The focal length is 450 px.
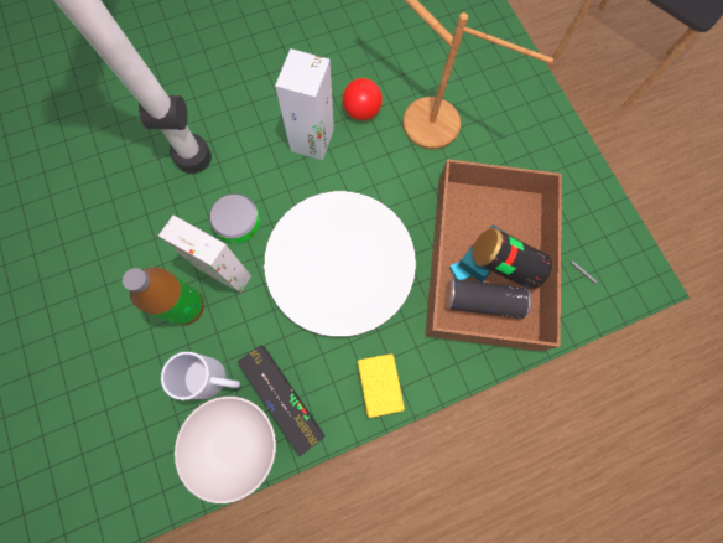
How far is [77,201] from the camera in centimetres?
82.3

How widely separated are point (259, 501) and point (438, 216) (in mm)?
1247

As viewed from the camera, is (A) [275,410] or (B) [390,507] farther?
(B) [390,507]

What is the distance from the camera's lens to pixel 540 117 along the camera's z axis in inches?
35.29

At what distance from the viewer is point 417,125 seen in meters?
0.868

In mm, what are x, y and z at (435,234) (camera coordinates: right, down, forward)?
(133, -66, 808)

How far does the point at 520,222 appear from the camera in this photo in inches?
32.74

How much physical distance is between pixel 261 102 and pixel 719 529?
1992mm

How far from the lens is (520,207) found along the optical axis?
84.0 centimetres

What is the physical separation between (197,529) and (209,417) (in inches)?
41.70

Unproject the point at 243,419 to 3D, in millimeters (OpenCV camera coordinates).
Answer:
(-191, 239, 724)

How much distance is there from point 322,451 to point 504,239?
444 mm

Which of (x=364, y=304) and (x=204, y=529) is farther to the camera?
(x=204, y=529)

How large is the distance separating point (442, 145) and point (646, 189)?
146.2 cm

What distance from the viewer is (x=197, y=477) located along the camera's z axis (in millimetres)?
680

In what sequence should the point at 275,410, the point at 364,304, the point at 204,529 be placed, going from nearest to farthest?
the point at 275,410 → the point at 364,304 → the point at 204,529

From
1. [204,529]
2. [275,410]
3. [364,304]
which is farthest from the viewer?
[204,529]

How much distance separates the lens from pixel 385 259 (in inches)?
31.61

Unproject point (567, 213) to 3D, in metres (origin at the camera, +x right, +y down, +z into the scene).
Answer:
(0.387, -0.108, 0.842)

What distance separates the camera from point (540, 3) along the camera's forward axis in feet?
6.984

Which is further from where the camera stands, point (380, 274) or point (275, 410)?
point (380, 274)

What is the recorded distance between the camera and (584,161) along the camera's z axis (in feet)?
2.862

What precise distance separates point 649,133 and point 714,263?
2.004 ft
